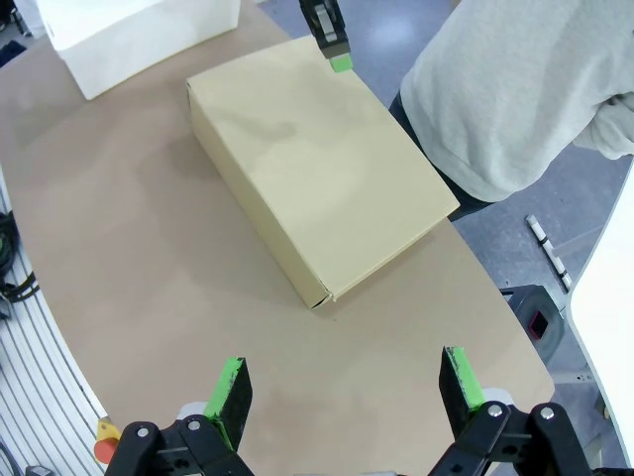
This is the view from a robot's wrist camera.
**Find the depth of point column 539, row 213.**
Roughly 68.3 inches.

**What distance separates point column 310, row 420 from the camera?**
About 17.5 inches.

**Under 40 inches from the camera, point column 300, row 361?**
yes

